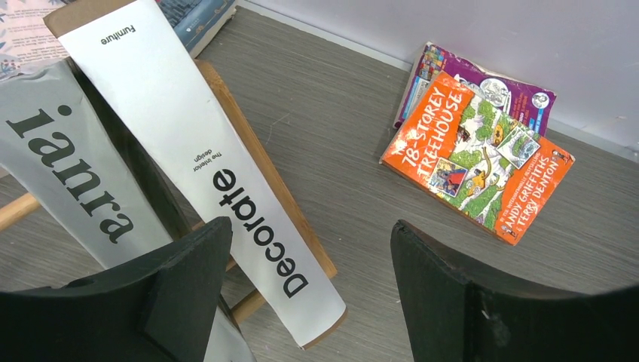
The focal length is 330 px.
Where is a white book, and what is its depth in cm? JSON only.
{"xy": [123, 45], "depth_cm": 14.0}
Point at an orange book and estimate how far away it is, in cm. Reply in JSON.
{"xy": [462, 150], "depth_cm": 40.1}
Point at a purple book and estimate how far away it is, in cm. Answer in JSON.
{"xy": [527, 101], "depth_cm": 45.0}
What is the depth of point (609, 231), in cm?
44.1
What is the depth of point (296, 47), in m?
0.470
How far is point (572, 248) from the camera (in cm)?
42.8
